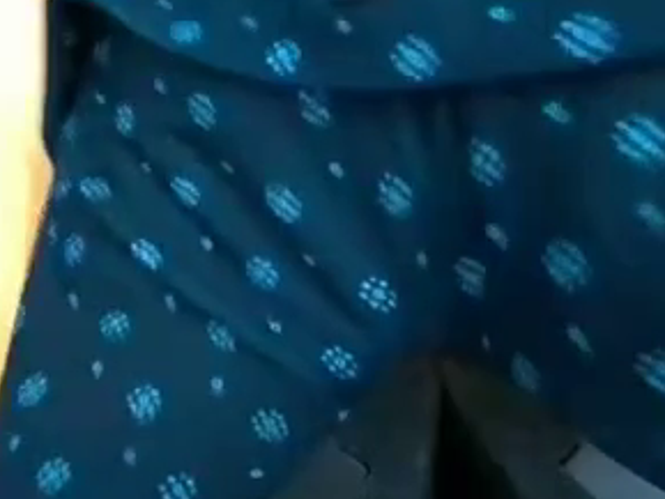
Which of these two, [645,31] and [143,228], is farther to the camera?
[143,228]

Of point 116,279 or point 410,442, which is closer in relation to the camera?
point 410,442

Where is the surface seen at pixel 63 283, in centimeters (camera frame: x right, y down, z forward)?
(-5.5, 0.7, 15.6)

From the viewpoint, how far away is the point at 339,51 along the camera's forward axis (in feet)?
0.46

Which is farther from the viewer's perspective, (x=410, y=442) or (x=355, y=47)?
(x=355, y=47)

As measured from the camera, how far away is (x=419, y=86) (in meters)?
0.13

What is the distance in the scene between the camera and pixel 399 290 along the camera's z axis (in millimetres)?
126

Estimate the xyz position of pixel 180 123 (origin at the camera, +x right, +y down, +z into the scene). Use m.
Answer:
(-0.031, -0.026, 0.156)

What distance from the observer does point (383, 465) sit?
0.07 meters

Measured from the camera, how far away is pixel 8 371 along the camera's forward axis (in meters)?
0.15

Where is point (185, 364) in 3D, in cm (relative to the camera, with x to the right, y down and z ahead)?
(-2.7, 2.1, 13.7)

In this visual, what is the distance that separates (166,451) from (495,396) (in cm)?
7.0

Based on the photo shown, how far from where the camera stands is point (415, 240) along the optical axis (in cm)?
12.7

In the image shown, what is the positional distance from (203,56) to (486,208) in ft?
0.23

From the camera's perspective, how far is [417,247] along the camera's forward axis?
127mm

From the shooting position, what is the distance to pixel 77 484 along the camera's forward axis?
0.14 meters

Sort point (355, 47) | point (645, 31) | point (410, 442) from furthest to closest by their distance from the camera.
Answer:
point (355, 47), point (645, 31), point (410, 442)

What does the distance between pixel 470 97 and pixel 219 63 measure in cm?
5.3

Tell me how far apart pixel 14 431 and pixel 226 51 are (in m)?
0.09

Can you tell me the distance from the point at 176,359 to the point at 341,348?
0.03 m

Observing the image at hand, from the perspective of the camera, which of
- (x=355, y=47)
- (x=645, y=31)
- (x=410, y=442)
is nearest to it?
(x=410, y=442)

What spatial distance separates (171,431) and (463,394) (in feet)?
0.22

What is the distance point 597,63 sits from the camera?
0.11 meters
